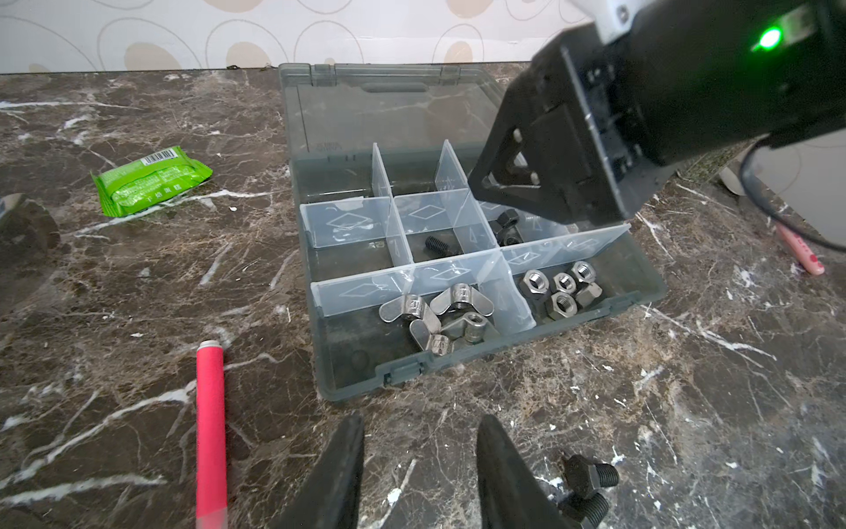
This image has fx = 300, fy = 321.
Prompt: From the camera's angle, does the green packet located at (165, 173) head right if it's pushed away from the black screw located at (436, 245)?
Response: no

Prompt: One person says the pink-red tube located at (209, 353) is left of the black screw located at (436, 245) in the camera view; another says right. Which word did the mistaken person use: left or right?
Response: right

Prompt: With a dark bar growing down from the image's top, would the black screw located at (436, 245) stay uncovered longer than the pink-red tube?
Response: no

Prompt: If the photo is trimmed a little at a time from the top, which of the pink-red tube or the black screw located at (436, 245) gets cut off first?
Response: the black screw

